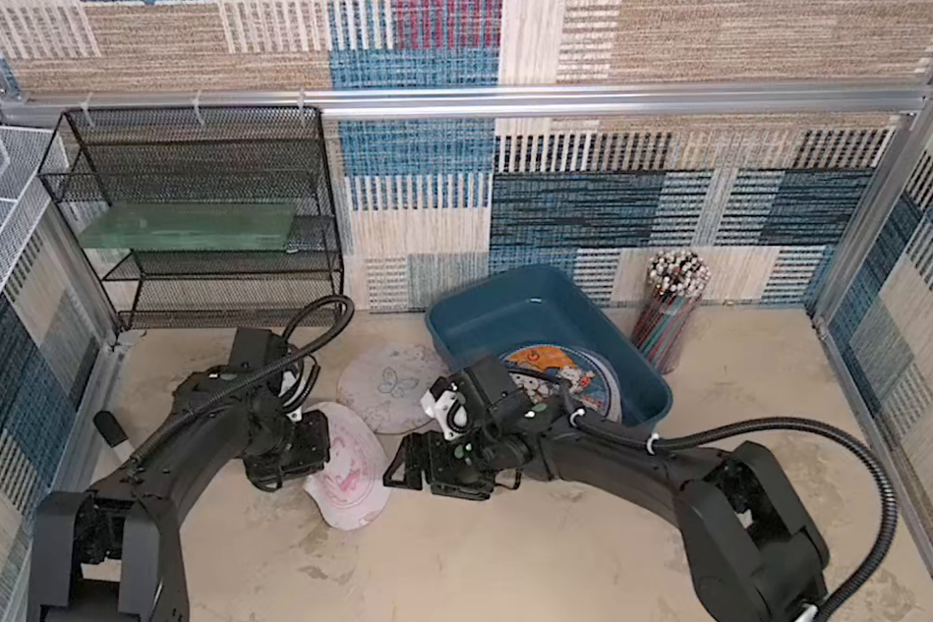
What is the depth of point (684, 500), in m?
0.567
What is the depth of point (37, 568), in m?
0.507
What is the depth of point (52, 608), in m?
0.508
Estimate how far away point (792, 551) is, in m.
0.580
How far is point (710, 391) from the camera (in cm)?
113.5
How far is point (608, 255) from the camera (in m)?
1.202
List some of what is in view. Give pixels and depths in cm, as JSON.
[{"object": "green board on shelf", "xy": [128, 227], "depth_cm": 99.7}, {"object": "black wire shelf rack", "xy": [200, 222], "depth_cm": 99.2}, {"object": "cup of colored pencils", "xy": [677, 277], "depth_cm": 102.4}]
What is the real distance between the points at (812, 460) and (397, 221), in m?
0.696
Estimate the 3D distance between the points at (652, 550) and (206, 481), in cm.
59.5
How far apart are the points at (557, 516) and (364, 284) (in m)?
0.499
